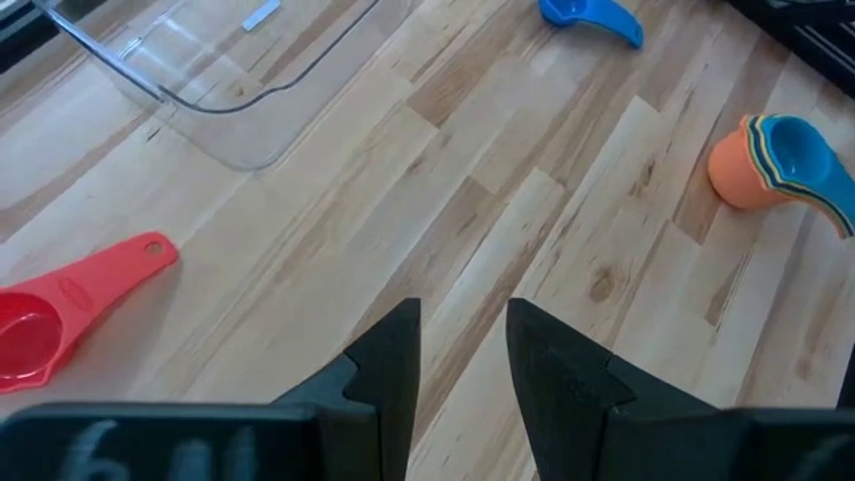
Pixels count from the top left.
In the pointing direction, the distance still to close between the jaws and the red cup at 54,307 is 14 centimetres.
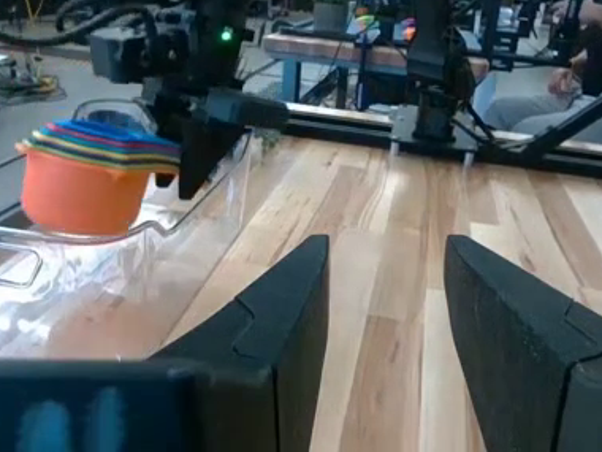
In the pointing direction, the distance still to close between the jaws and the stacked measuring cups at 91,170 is 22 centimetres.
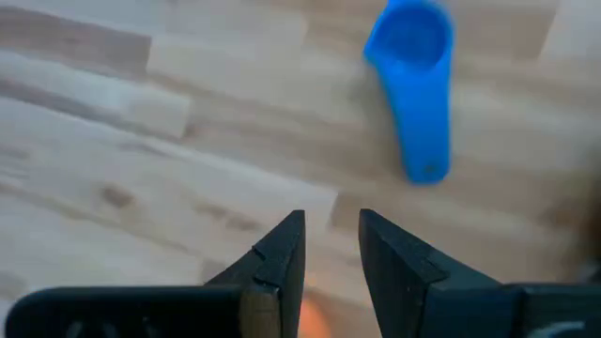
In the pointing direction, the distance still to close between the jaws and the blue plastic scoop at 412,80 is 13 centimetres.
